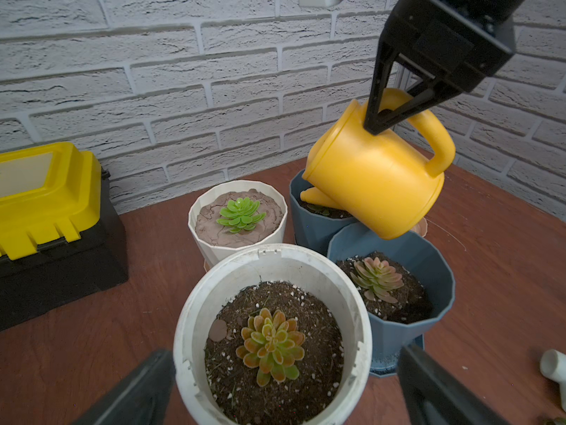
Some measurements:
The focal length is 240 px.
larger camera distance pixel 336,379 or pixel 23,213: pixel 23,213
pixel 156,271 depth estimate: 41.7 cm
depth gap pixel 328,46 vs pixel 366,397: 32.2 cm
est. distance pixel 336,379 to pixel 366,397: 10.2 cm
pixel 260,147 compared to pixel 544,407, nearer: pixel 544,407
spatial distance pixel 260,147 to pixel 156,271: 38.0 cm
